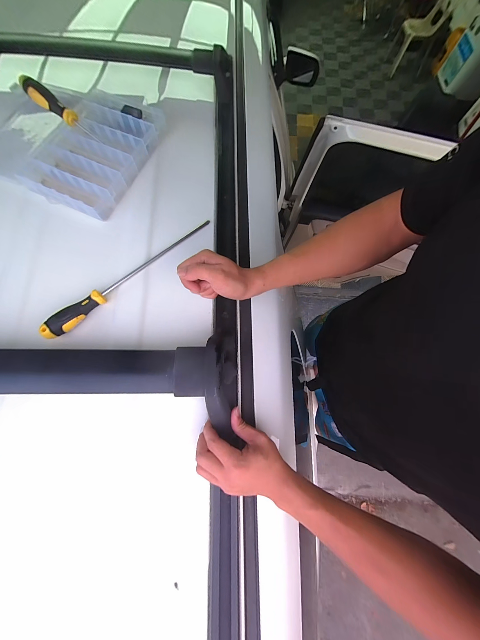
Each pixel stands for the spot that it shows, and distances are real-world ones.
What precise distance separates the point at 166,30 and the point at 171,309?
5.978 ft

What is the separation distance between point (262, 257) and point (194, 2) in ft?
4.136

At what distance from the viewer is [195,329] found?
1.517ft

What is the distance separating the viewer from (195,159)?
1.863 ft

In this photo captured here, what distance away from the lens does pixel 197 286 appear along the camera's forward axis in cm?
35.1

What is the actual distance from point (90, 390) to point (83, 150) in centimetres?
49.3

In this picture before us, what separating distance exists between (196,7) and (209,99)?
1.062m

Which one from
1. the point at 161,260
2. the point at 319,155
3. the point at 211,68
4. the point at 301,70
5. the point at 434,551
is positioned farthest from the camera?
the point at 301,70

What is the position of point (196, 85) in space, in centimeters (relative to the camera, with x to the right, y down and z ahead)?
(-10.8, -58.1, 56.9)

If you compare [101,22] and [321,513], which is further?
[101,22]

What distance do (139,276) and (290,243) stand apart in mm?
1012

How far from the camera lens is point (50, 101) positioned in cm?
44.4

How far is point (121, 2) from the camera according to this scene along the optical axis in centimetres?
105.7

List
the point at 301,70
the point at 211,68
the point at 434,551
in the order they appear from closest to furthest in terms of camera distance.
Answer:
the point at 434,551 < the point at 211,68 < the point at 301,70

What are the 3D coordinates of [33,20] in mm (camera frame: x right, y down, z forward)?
(-960, -1394, 1069)

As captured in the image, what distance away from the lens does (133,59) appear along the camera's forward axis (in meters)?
0.524

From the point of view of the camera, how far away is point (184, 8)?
114.6cm

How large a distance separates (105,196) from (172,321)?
27.1cm

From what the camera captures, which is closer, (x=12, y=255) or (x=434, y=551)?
(x=434, y=551)

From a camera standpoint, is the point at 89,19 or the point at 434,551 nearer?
the point at 434,551

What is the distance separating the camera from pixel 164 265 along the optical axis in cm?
44.9

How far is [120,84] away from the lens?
569 millimetres

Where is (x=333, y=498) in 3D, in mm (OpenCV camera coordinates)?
(130, 250, 322)
